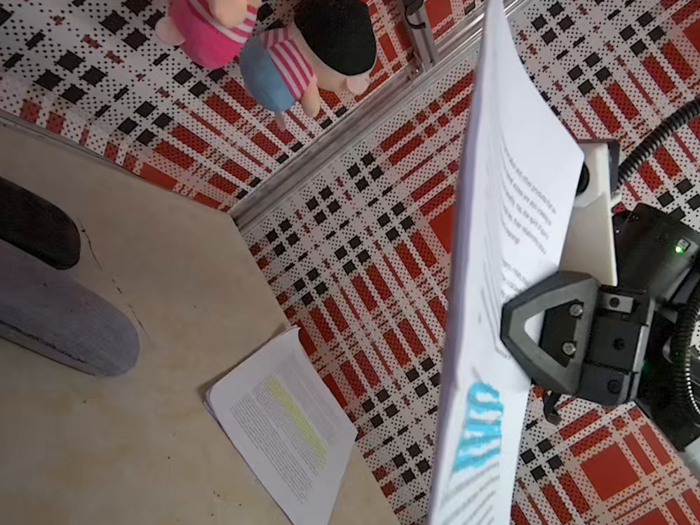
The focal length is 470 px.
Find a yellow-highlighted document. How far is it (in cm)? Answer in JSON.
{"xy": [280, 415], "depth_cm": 64.4}
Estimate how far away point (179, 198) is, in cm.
73.3
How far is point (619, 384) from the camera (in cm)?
27.1
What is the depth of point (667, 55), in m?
0.789
